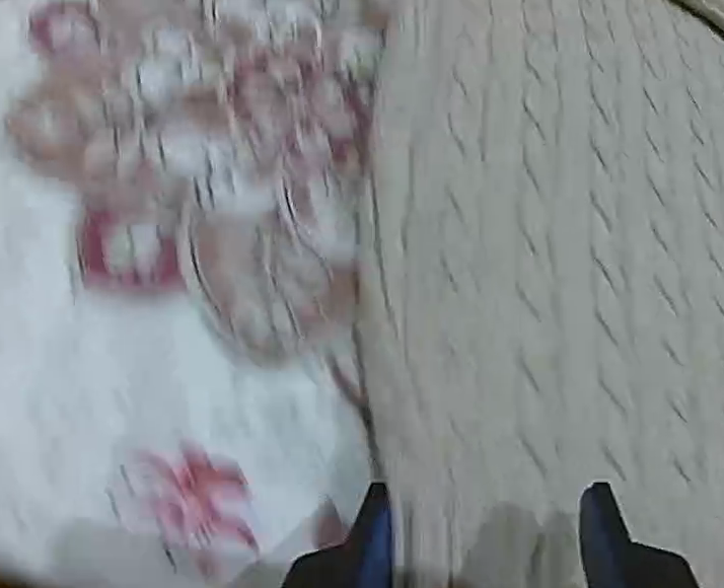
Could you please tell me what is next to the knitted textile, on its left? A fabric with a printed pattern
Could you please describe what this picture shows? A blurry close-up shows a beige cable-knit textile beside a white fabric with a pink and brown floral print, with two dark gripper fingers at the bottom edge.
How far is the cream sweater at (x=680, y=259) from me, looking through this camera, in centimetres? About 17.8cm.
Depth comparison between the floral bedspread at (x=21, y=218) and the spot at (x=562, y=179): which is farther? The spot at (x=562, y=179).
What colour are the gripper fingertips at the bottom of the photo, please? Black with some dark blue
